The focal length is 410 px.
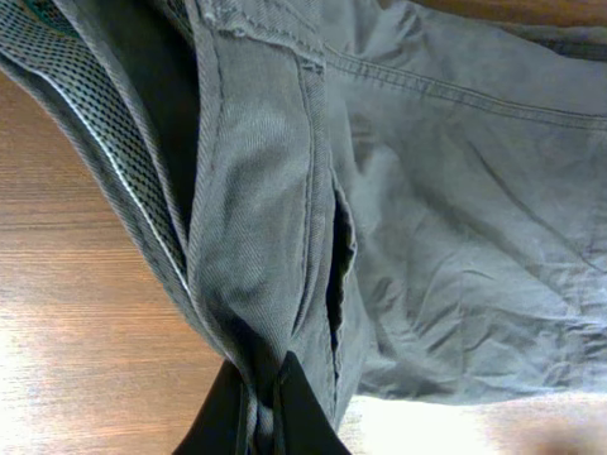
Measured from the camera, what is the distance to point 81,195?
0.268 metres

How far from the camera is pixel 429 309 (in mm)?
336

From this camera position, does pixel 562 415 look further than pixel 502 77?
Yes

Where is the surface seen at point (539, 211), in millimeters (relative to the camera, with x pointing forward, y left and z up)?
(347, -188, 13)

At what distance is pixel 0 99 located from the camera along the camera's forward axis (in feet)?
0.789

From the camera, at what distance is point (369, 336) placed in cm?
32.4

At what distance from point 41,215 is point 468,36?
31.8 centimetres

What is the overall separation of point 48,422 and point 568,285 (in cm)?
44.7

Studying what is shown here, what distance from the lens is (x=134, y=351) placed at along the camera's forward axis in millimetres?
310

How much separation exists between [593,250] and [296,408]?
0.390m

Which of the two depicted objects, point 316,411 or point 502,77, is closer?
point 316,411

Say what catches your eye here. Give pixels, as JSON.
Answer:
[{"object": "pocket slit", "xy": [337, 273]}]

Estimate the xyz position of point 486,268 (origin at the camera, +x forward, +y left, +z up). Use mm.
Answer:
(342, -145, -33)

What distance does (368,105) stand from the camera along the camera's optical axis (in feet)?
0.932

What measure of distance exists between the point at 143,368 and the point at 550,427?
40.5 cm

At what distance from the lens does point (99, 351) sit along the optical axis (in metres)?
0.304

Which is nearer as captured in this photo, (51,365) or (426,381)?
(51,365)

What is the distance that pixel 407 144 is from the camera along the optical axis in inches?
11.89
